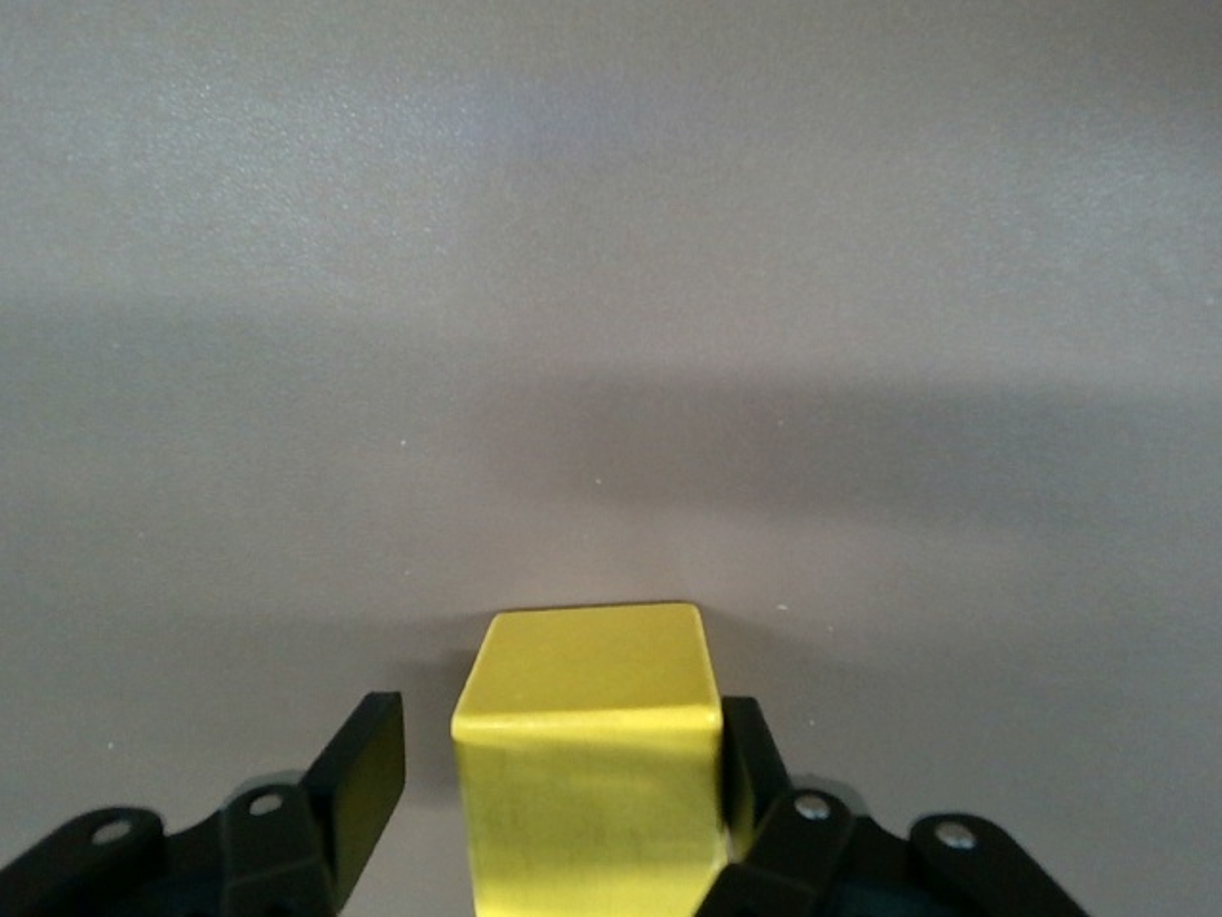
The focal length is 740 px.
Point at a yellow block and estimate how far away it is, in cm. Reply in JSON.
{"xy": [587, 717], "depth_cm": 13.5}
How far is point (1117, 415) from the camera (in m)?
0.166
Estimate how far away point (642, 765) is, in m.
0.134
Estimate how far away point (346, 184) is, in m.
0.158
